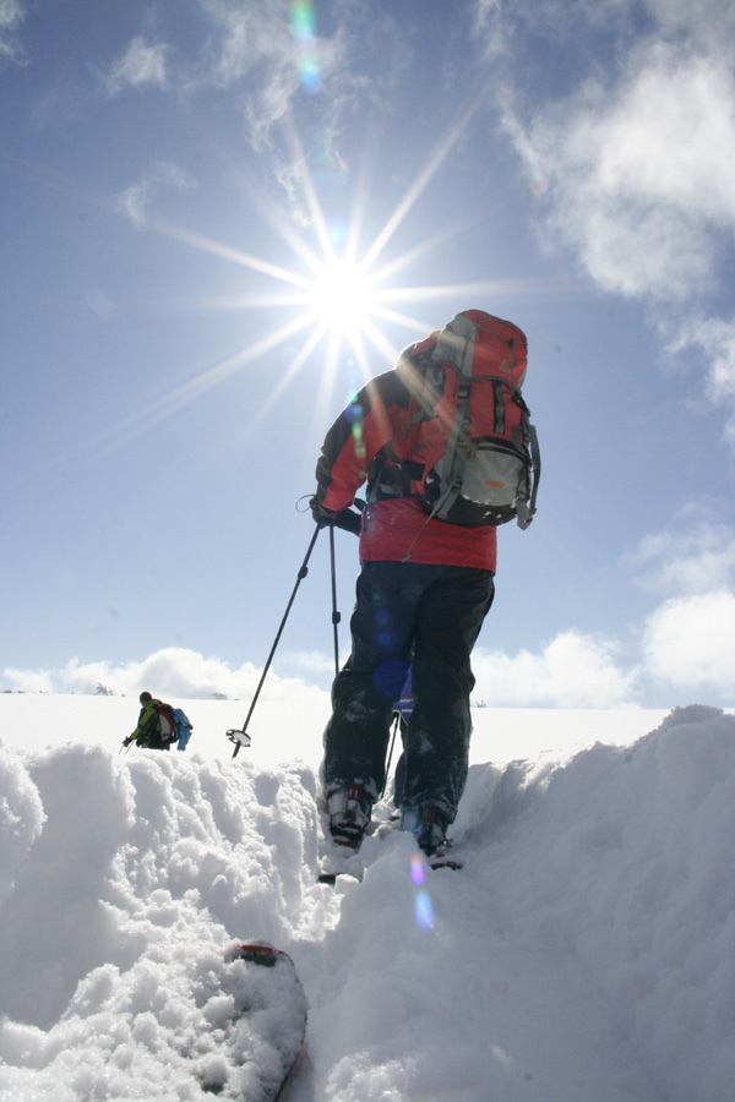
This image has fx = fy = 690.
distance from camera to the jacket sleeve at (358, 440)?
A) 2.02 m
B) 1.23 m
A)
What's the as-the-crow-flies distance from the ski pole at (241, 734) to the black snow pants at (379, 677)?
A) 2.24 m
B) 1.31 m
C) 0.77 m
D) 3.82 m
C)
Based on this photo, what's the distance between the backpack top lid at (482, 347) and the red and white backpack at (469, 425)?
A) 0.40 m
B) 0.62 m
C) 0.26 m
C)
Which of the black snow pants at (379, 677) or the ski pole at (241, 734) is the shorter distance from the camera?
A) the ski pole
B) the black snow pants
B)
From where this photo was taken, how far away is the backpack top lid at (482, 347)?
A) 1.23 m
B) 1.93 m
B)
